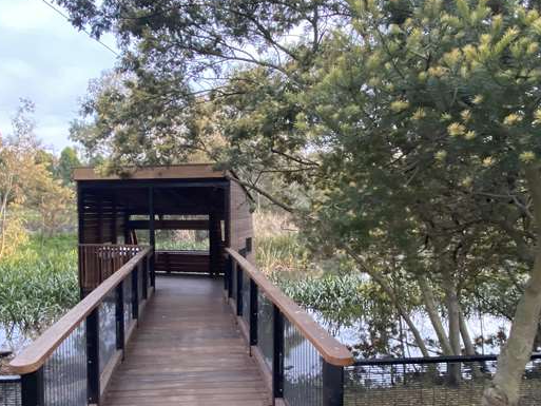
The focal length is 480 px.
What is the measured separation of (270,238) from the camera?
1759 centimetres

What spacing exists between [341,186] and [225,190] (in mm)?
6289

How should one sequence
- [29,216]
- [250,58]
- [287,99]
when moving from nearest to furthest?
[287,99] < [250,58] < [29,216]

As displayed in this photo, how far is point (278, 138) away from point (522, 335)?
408 cm

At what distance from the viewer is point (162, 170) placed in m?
8.40

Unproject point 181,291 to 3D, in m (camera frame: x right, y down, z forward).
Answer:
(-1.68, 1.67, 8.82)

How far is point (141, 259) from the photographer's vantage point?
6551 millimetres

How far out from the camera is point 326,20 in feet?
20.4

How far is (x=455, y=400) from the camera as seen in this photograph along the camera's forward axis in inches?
98.1

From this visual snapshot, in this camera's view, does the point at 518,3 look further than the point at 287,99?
No

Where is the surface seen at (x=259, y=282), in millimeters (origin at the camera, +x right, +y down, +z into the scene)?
(-96, 668, 3997)

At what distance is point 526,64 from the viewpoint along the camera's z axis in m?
1.47

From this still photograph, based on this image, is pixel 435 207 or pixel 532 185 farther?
pixel 435 207

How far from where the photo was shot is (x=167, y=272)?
11972 mm

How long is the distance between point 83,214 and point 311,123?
7256mm

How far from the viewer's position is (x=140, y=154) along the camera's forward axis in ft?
25.7

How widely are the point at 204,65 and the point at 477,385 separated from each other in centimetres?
578

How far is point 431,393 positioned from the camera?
7.90 feet

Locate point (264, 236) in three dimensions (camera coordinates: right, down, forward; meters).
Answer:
(-0.28, 1.31, 18.29)

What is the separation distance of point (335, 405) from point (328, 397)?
46mm

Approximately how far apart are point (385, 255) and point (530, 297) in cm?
245

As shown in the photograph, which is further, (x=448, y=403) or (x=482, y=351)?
(x=482, y=351)

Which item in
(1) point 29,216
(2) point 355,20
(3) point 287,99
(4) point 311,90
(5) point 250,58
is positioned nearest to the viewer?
(2) point 355,20
